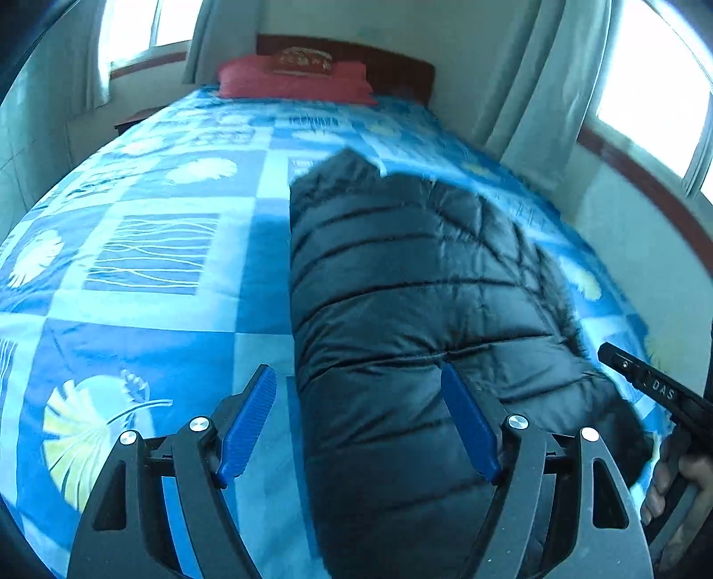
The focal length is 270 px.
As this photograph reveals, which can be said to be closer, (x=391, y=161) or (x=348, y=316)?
(x=348, y=316)

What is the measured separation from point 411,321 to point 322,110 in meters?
1.006

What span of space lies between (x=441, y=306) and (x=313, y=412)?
3.79 inches

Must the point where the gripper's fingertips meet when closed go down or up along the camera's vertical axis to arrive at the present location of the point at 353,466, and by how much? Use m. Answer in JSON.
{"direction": "down", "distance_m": 0.042}

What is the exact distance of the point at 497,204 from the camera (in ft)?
1.827

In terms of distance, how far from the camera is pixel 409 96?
1365mm

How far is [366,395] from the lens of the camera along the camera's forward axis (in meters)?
0.129

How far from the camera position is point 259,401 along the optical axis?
0.090 metres

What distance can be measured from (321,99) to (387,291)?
125.9 centimetres

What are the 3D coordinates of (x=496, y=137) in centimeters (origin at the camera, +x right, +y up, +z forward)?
(47.8, 57.1, 75.2)

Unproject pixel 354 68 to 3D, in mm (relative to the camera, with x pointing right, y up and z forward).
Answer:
(-34, 1277, 1108)

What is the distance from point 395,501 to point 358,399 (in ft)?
0.178

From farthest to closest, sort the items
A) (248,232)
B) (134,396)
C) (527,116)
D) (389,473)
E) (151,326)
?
(527,116), (248,232), (151,326), (134,396), (389,473)

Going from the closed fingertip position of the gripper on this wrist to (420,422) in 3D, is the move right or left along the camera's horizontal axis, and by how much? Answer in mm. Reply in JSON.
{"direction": "right", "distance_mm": 29}

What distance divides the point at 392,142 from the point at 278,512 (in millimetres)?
821

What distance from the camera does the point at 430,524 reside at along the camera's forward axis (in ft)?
0.281

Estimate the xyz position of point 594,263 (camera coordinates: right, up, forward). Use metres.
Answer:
(0.615, 0.095, 0.518)

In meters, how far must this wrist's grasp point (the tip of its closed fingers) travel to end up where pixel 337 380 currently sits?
0.015

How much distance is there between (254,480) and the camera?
13.8cm

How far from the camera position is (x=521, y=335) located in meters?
0.157

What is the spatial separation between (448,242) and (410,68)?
5.846ft

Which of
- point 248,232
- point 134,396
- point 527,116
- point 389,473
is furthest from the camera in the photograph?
point 527,116

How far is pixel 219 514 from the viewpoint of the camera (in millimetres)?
38

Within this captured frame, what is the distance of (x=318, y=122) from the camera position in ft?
2.284

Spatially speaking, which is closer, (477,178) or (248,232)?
(248,232)

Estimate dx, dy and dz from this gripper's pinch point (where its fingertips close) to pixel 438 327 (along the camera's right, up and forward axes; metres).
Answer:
(0.045, 0.019, 0.023)

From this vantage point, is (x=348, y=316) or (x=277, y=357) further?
(x=277, y=357)
